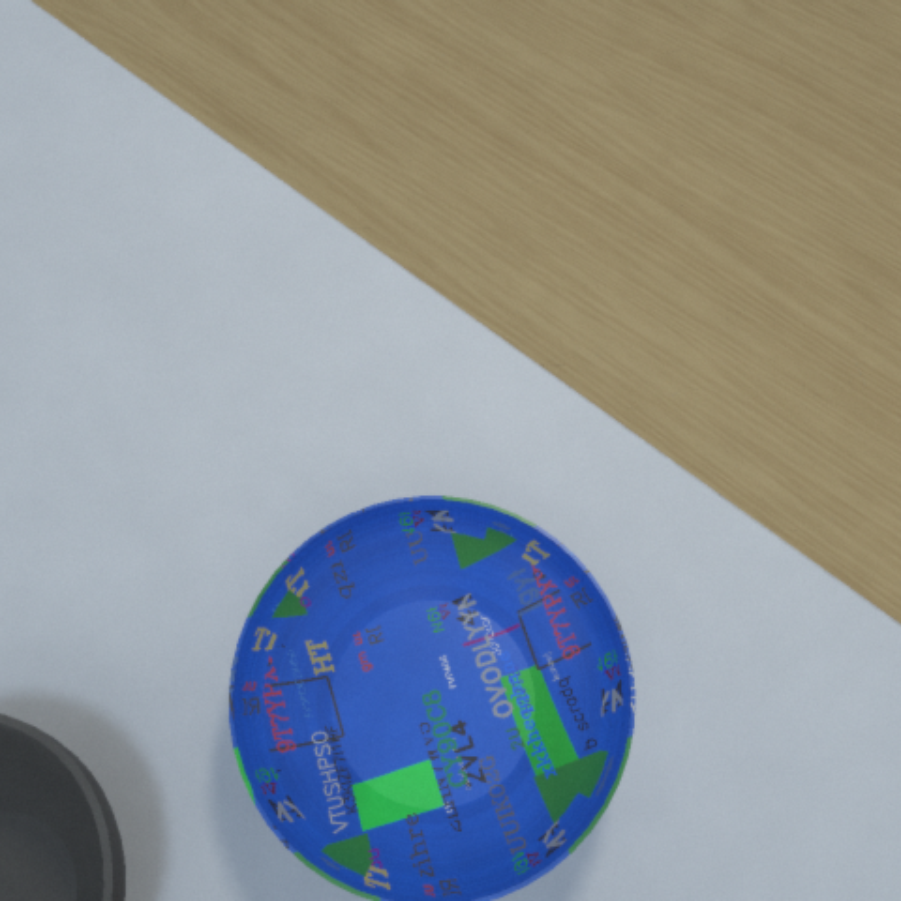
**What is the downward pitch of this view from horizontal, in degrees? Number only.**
65

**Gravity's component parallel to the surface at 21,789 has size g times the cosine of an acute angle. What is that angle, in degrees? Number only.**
50

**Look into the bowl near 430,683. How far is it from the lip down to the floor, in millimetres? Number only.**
27

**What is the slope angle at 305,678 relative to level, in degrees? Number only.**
37

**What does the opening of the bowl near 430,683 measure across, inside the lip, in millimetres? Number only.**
118

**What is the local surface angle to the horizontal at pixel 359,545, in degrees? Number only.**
49

